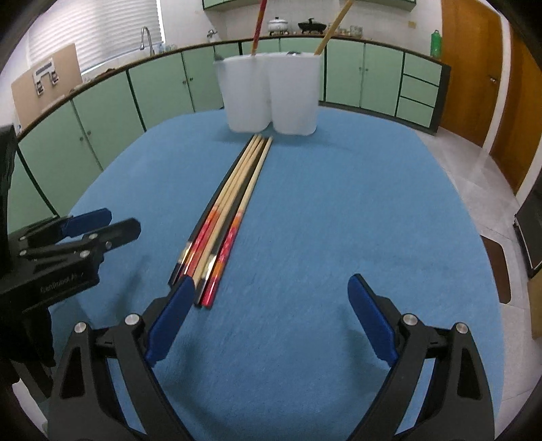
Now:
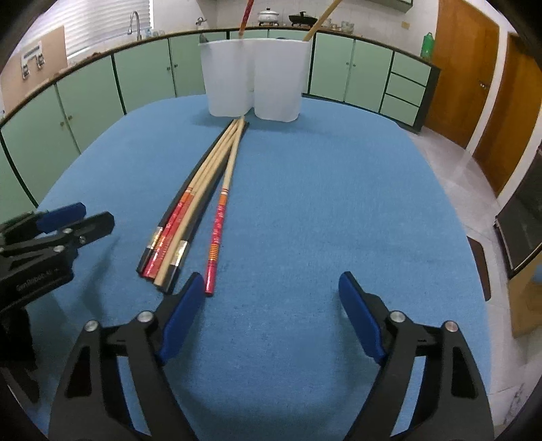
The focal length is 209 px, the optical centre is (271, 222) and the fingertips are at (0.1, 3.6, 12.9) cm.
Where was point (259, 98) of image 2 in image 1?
[276, 113]
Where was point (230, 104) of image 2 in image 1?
[249, 120]
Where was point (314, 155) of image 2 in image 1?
[332, 168]
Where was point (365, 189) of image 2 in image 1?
[380, 198]
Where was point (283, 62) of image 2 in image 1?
[297, 77]
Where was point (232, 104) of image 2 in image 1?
[251, 119]
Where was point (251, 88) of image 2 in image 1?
[268, 103]
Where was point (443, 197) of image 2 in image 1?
[457, 201]
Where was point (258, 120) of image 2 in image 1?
[278, 134]
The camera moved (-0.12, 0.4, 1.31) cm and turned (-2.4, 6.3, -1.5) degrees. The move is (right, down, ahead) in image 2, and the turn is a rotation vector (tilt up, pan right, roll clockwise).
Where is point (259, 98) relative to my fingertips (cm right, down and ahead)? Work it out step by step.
Same point in image 1: (276, 113)
Lens distortion: too large to triangulate
Depth by eye ≈ 25.2 cm
Right of the camera ≈ -1.7 cm
Down from the camera ≈ -17.1 cm
From the fingertips = (right, down, depth) - fingertips = (-1.7, -17.1, 25.2) - (0.1, 3.6, 12.9) = (-1.8, -20.7, 12.3) cm
Would the fingertips close on that exact spot? no
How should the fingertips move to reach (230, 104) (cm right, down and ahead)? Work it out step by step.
Same point in image 1: (249, 120)
Lens distortion: too large to triangulate
Depth by eye ≈ 26.6 cm
Right of the camera ≈ -6.0 cm
Down from the camera ≈ -17.2 cm
From the fingertips = (right, down, depth) - fingertips = (-6.0, -17.2, 26.6) - (0.1, 3.6, 12.9) = (-6.1, -20.8, 13.7) cm
Would the fingertips close on that exact spot? no
